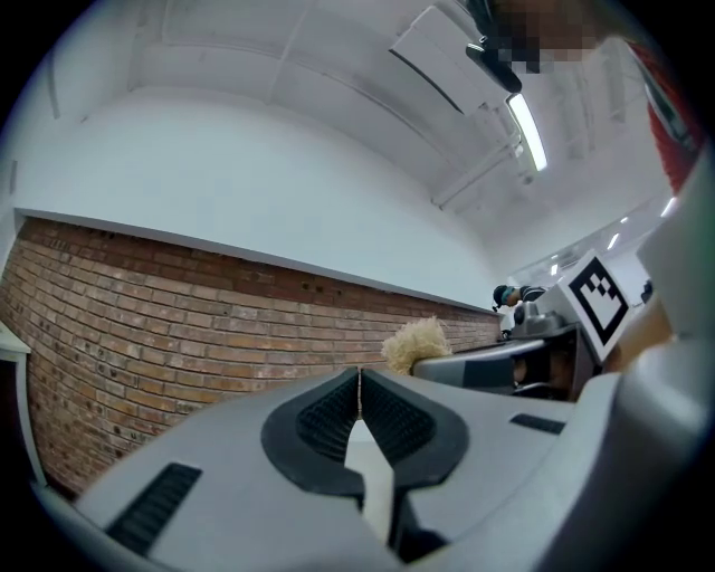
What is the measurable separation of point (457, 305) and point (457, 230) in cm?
134.1

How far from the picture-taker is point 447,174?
2.089 metres

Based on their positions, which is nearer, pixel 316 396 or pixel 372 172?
pixel 316 396

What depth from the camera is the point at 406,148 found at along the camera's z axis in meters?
1.750

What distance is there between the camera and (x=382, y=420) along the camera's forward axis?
79mm

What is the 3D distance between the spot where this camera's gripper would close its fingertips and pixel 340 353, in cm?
80.0

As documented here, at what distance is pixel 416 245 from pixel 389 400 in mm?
1468

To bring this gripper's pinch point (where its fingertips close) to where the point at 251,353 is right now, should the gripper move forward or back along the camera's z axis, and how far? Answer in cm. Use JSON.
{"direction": "forward", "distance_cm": 51.1}

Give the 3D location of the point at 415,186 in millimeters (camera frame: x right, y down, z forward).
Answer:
(766, -1344, 2020)

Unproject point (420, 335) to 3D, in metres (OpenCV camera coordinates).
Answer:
(0.053, 0.043, 0.136)

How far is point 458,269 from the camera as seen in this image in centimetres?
176.7

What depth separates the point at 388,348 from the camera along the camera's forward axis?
150mm

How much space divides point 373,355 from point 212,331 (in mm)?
825

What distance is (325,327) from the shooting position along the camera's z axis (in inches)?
33.53

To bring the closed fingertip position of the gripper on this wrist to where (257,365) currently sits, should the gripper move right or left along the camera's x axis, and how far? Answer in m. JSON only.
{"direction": "left", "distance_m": 0.433}

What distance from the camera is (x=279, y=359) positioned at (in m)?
0.677

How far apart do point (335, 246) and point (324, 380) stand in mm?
869

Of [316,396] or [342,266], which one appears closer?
[316,396]

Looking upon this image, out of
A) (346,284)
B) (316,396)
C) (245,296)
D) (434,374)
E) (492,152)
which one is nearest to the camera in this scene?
(316,396)

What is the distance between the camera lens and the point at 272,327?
708mm

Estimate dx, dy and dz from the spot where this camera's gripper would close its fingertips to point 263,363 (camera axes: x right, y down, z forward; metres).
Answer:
(-0.414, 0.281, 0.521)

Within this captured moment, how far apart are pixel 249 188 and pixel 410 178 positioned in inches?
82.90

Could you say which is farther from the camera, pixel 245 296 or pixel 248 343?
pixel 245 296

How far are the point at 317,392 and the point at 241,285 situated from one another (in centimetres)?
80.7

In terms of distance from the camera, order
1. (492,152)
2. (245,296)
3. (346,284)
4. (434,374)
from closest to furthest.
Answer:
(434,374)
(245,296)
(346,284)
(492,152)

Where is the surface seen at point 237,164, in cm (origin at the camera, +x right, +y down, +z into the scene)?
(-69.2, -69.6, 72.4)

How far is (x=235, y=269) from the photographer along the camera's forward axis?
0.696 metres
